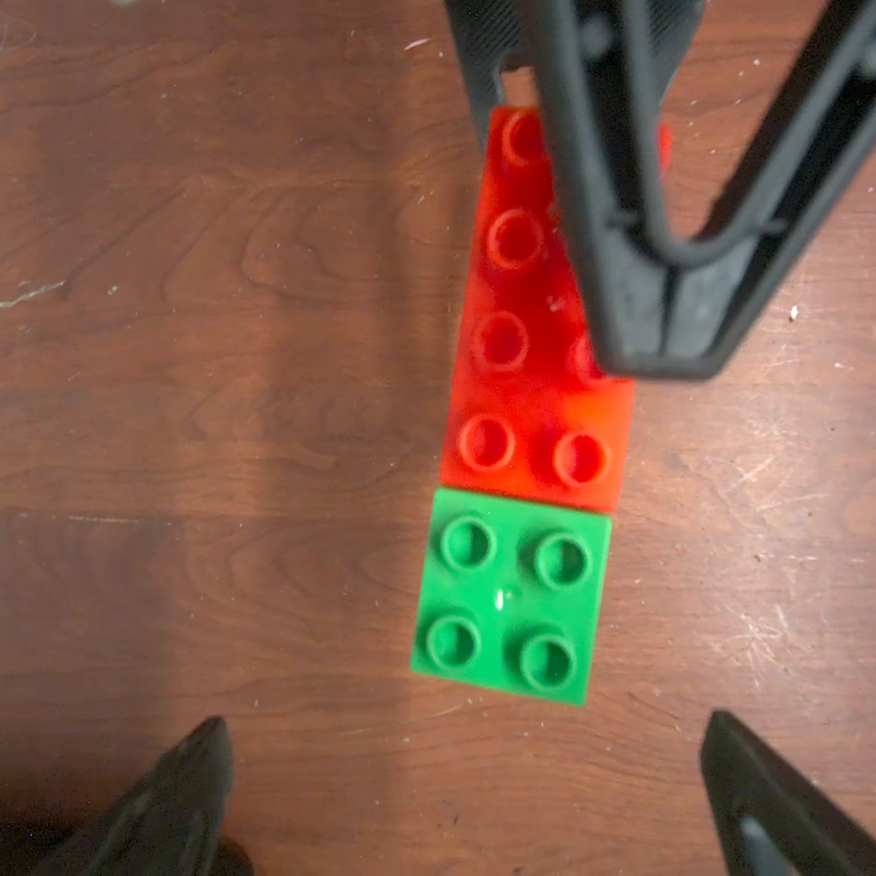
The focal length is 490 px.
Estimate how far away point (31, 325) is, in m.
0.25
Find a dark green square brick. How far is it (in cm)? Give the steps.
Pixel: (517, 558)
Edge pixels: (495, 689), (525, 502)
Apparent size = √((525 - 495)² + (689 - 502)²) = 189 px
Actual size ≈ 3.1 cm
Depth = focal length · actual size / apparent size = 490 · 3.1 / 189 = 8.0 cm
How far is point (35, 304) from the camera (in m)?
0.25
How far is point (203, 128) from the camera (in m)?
0.24
